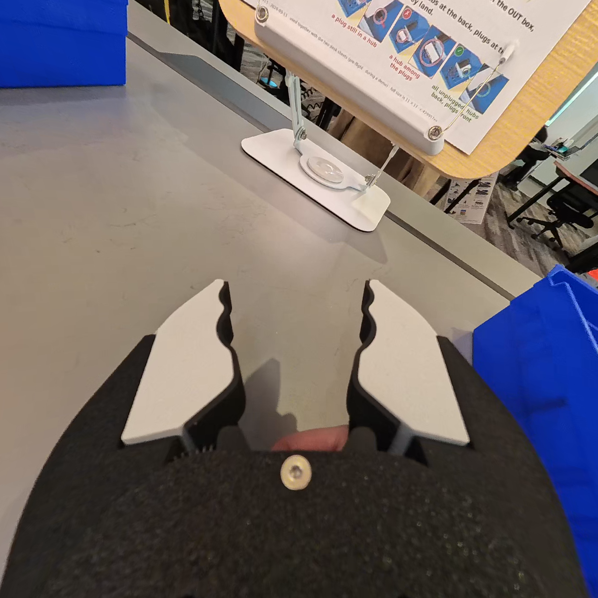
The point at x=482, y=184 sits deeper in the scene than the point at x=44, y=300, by 171.0 cm.
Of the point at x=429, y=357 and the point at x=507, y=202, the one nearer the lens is the point at x=429, y=357.
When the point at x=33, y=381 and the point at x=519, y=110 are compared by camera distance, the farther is the point at x=519, y=110.
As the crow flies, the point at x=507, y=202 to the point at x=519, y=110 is 527.4 cm.
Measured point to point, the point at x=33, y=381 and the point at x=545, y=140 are 649.8 cm apart.
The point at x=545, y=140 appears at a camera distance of 421.3 cm.
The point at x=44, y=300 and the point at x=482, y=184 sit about 243.6 cm from each other.
